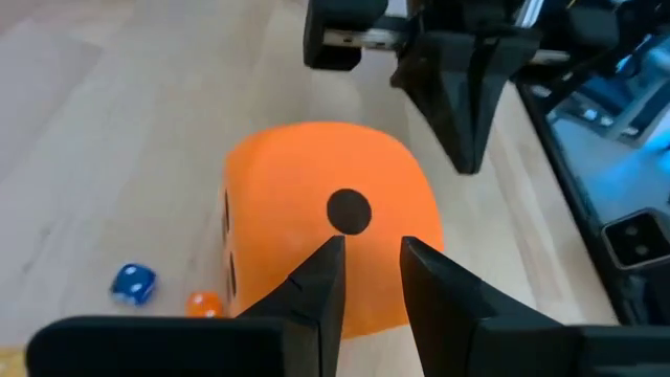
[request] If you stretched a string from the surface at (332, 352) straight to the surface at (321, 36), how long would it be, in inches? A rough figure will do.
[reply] 7 in
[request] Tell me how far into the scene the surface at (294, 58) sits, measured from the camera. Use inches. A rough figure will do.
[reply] 13 in
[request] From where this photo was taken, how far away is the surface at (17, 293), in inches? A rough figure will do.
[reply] 6 in
